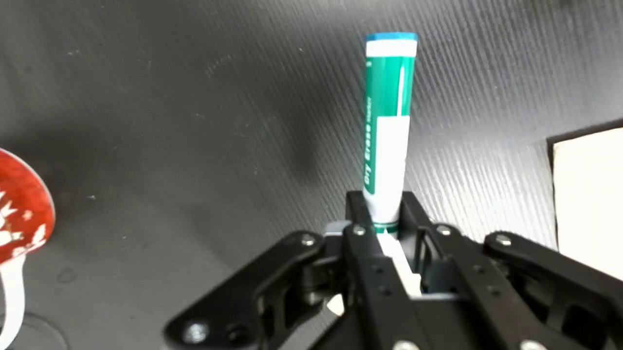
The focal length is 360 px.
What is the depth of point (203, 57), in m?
0.223
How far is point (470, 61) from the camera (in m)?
0.221
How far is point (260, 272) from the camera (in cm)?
10.3
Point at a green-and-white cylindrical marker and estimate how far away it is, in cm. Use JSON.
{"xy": [390, 46], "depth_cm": 12.9}
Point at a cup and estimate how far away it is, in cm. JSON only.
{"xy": [27, 205], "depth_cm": 23.4}
